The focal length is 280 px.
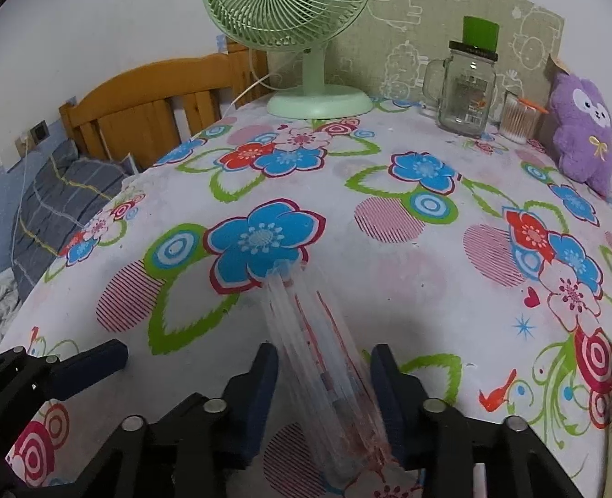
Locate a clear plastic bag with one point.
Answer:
(313, 361)

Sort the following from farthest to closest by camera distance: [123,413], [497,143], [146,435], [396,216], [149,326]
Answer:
[497,143], [396,216], [149,326], [123,413], [146,435]

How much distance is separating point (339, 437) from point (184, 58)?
0.73 metres

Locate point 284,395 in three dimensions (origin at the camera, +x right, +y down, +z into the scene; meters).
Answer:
(-0.011, 0.068, 0.118)

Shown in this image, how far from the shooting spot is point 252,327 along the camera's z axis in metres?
0.15

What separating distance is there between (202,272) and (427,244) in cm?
15.3

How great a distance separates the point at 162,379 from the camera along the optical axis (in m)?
0.12

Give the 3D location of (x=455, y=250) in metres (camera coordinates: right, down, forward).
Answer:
(0.104, -0.001, 0.177)

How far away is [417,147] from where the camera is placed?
0.977 ft

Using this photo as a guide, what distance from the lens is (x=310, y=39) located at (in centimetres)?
28.4

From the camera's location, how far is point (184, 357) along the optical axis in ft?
0.44

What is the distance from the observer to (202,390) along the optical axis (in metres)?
0.12

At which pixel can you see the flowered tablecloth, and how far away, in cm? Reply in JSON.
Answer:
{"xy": [418, 265], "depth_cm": 17.0}

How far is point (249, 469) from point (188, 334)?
8.1 cm

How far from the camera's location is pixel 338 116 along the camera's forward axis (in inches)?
14.74

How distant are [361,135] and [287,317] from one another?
26.2cm

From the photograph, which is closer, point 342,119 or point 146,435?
point 146,435

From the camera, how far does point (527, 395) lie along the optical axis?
100 millimetres

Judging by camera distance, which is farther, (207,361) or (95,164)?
(95,164)
